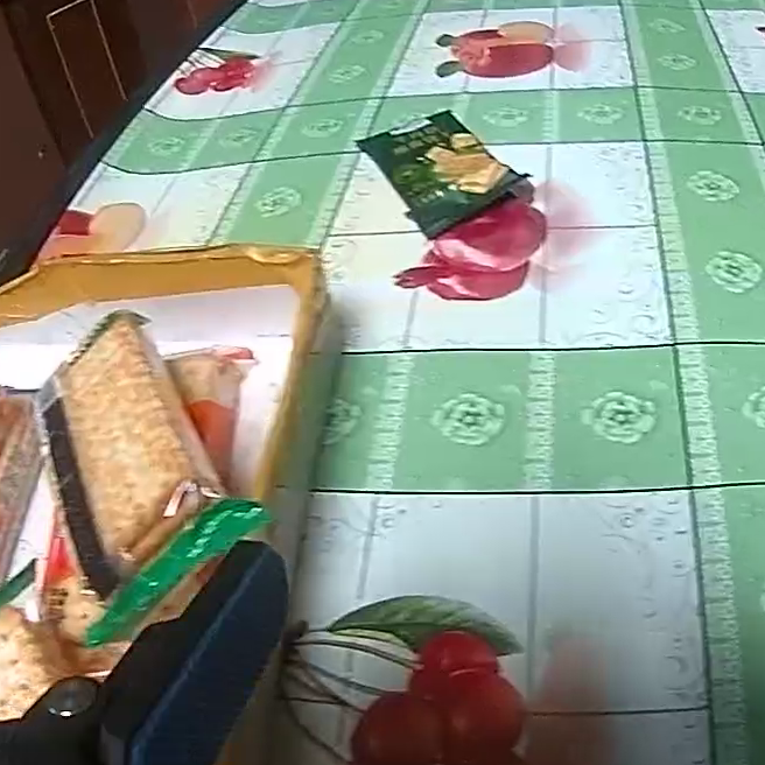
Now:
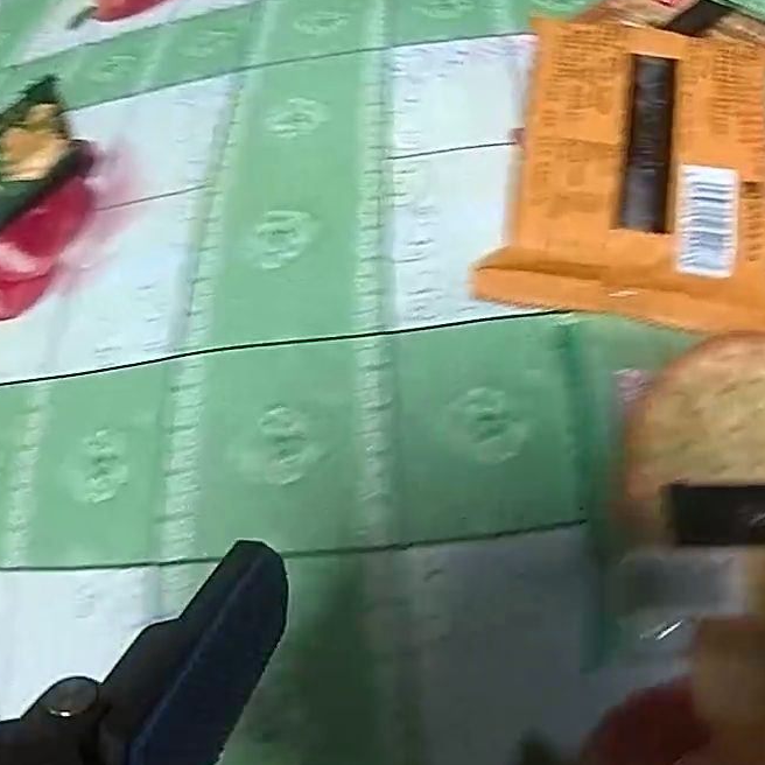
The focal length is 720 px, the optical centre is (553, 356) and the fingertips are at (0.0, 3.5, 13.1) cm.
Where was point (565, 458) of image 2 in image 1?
out of view
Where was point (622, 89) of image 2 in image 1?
out of view
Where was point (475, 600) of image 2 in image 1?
out of view
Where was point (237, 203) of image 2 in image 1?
[689, 242]
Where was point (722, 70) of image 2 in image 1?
out of view
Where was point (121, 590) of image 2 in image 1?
[659, 508]
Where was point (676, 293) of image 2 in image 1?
out of view
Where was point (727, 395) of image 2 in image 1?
out of view
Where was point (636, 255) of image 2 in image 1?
out of view
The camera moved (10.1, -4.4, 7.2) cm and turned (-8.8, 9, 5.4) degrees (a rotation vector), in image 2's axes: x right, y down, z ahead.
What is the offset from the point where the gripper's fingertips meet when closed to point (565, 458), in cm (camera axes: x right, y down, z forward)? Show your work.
Match in image 1: out of view, so can't triangulate
Depth ≈ 16.4 cm
Right of the camera = (x - centre x) × depth / focal length = (565 - 553) × 16.4 / 720 = 0.3 cm
Down from the camera = (y - centre y) × depth / focal length = (458 - 356) × 16.4 / 720 = 2.3 cm
Offset = (right, down, depth) - fingertips = (0.3, 2.3, 16.4) - (0.0, 3.5, 13.1) = (0.3, -1.2, 3.3) cm
Between the fingers? no
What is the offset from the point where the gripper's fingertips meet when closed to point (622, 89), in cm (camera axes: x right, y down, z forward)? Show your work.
Match in image 1: out of view, so can't triangulate
Depth ≈ 19.0 cm
Right of the camera ≈ 1.9 cm
Down from the camera ≈ -7.4 cm
Offset = (right, down, depth) - fingertips = (1.9, -7.4, 19.0) - (0.0, 3.5, 13.1) = (1.9, -10.9, 5.9) cm
Between the fingers? no
